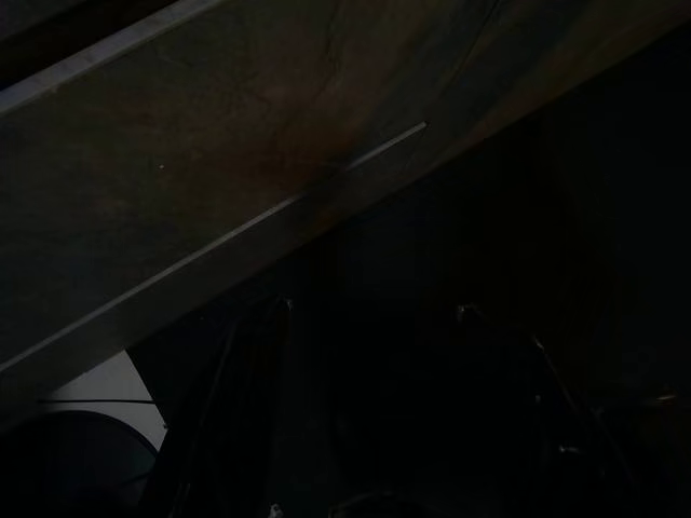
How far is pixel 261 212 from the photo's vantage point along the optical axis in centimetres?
36.7

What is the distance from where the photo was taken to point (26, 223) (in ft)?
0.602

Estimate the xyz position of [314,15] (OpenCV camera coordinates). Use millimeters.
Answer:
(-12, -92, 164)

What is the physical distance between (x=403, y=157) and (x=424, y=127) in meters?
0.072

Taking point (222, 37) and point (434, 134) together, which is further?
point (434, 134)

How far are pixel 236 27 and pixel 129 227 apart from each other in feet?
0.476

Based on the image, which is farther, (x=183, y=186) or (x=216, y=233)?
(x=216, y=233)

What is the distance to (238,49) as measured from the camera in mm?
156

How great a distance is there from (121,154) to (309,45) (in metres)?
0.090

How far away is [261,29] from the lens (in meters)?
0.154

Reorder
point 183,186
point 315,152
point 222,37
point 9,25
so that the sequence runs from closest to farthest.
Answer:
point 9,25 → point 222,37 → point 183,186 → point 315,152

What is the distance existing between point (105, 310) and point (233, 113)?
0.270 metres

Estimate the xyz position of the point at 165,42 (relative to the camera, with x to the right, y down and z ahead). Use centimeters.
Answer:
(-5.7, -6.7, 13.4)

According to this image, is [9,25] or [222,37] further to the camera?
[222,37]

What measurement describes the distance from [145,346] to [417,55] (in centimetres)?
63.0

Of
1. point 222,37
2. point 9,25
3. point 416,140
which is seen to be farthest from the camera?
point 416,140

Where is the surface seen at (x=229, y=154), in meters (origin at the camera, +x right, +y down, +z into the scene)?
(-0.063, -0.054, 0.232)

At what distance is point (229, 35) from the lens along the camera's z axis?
0.147 meters

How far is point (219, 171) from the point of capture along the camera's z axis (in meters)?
0.243

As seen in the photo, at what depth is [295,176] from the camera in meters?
0.329

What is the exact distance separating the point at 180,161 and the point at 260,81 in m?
0.057

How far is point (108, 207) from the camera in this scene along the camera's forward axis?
0.689ft

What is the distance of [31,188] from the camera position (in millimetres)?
163
